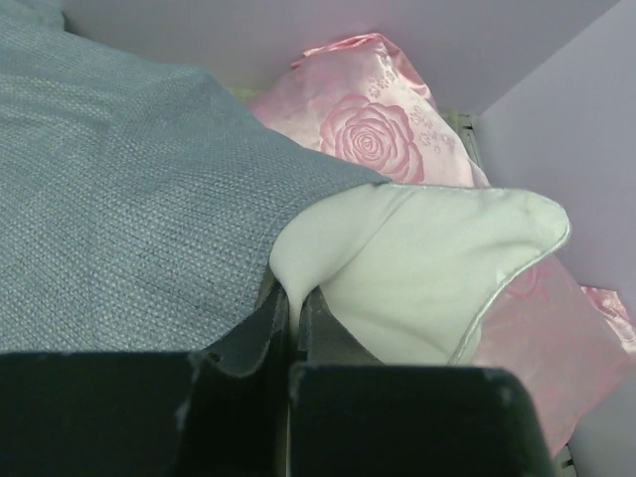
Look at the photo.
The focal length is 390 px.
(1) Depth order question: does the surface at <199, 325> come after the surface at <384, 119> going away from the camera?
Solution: no
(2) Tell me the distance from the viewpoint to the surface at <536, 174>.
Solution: about 70.3 centimeters
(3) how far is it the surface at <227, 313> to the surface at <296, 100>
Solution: about 38.2 centimeters
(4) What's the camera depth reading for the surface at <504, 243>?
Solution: about 17.3 centimeters
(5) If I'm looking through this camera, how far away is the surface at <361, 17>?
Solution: about 52.3 centimeters
